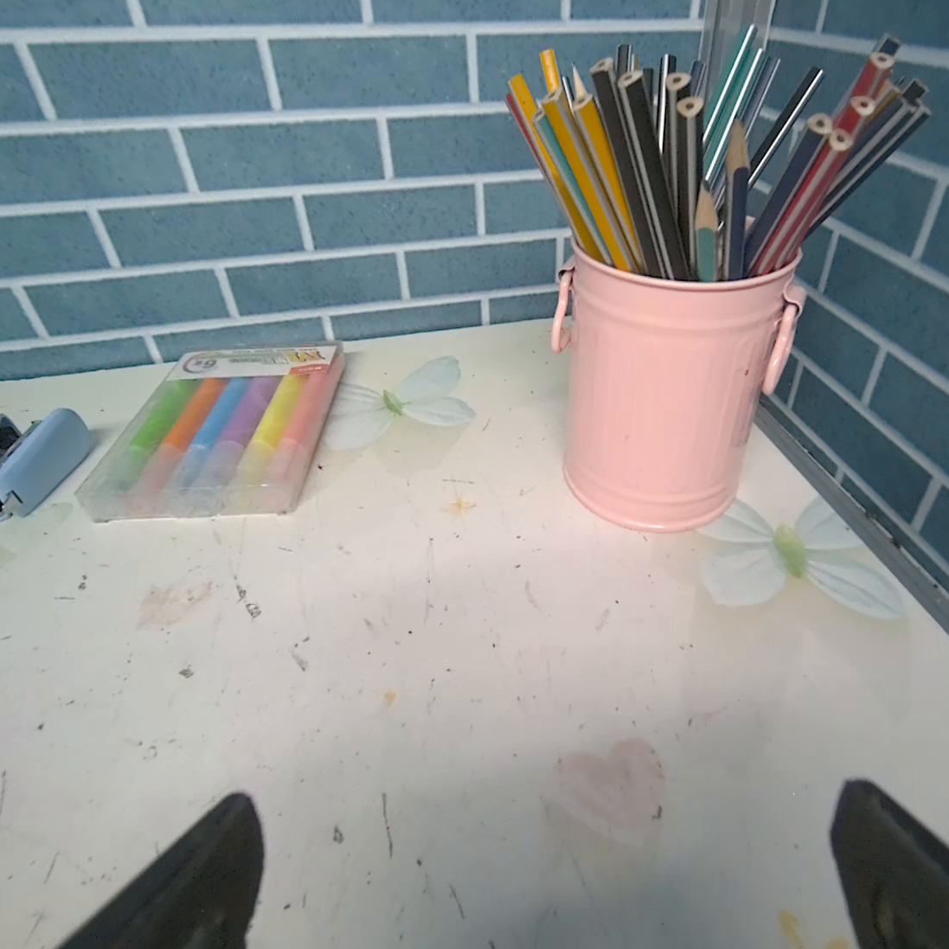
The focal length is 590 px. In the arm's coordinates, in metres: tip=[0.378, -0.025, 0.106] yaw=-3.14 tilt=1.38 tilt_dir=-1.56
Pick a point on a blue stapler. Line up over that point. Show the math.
Blue stapler: at (17, 461)
Where the gripper would land: below the image
Error right in the image ~ -0.256 m
Error up in the image ~ 0.192 m
Image right, in the arm's axes = (cos(yaw), sin(yaw)) = (cos(-3.14), sin(-3.14)) = (-1.000, -0.002)
Image up, in the arm's axes = (-sin(yaw), cos(yaw)) = (0.002, -1.000)
Move = error right * image right + error up * image up = -0.256 * (-1.000, -0.002) + 0.192 * (0.002, -1.000) = (0.256, -0.191) m
New position = tip + move = (0.378, -0.025) + (0.256, -0.191) = (0.634, -0.216) m
Length of the move = sqrt(0.256**2 + (-0.191)**2) = 0.319 m
Lined up to begin with (within 0.02 m)? 0.319 >= 0.02, so no
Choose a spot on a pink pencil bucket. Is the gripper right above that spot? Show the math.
Pink pencil bucket: at (670, 399)
Where the gripper would land: below the image
Error right in the image ~ 0.056 m
Error up in the image ~ 0.170 m
Image right, in the arm's axes = (cos(yaw), sin(yaw)) = (cos(-3.14), sin(-3.14)) = (-1.000, -0.002)
Image up, in the arm's axes = (-sin(yaw), cos(yaw)) = (0.002, -1.000)
Move = error right * image right + error up * image up = 0.056 * (-1.000, -0.002) + 0.170 * (0.002, -1.000) = (-0.056, -0.170) m
New position = tip + move = (0.378, -0.025) + (-0.056, -0.170) = (0.322, -0.195) m
Length of the move = sqrt((-0.056)**2 + (-0.170)**2) = 0.179 m
Lined up (within 0.02 m)? 0.179 >= 0.02, so no
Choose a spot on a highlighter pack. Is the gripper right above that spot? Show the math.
Highlighter pack: at (221, 442)
Where the gripper would land: below the image
Error right in the image ~ -0.168 m
Error up in the image ~ 0.216 m
Image right, in the arm's axes = (cos(yaw), sin(yaw)) = (cos(-3.14), sin(-3.14)) = (-1.000, -0.002)
Image up, in the arm's axes = (-sin(yaw), cos(yaw)) = (0.002, -1.000)
Move = error right * image right + error up * image up = -0.168 * (-1.000, -0.002) + 0.216 * (0.002, -1.000) = (0.168, -0.216) m
New position = tip + move = (0.378, -0.025) + (0.168, -0.216) = (0.546, -0.241) m
Length of the move = sqrt(0.168**2 + (-0.216)**2) = 0.274 m
Lined up (within 0.02 m)? 0.274 >= 0.02, so no
